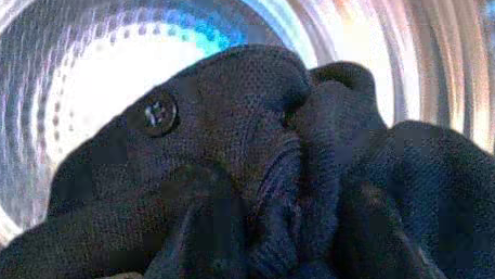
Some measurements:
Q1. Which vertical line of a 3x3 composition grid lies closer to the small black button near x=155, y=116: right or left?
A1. left

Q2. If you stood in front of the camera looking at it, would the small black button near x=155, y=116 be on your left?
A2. no

